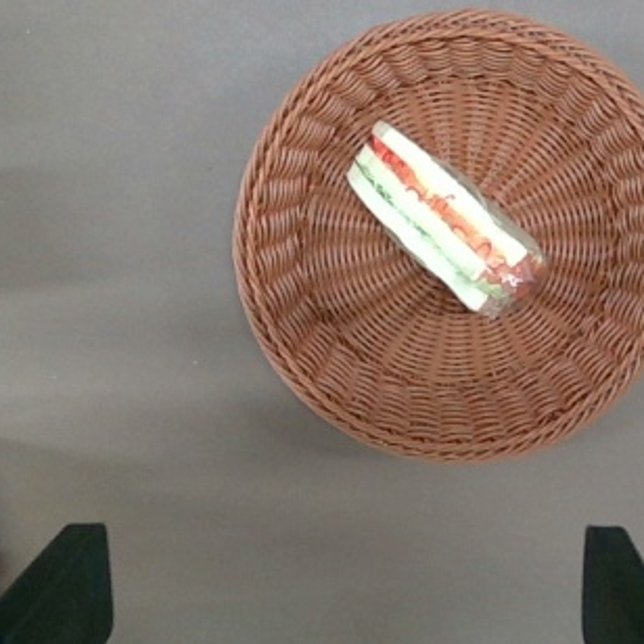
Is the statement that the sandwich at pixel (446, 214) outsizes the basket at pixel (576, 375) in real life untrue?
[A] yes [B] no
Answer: A
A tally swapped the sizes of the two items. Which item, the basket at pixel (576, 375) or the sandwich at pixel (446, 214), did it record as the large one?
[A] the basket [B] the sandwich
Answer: B
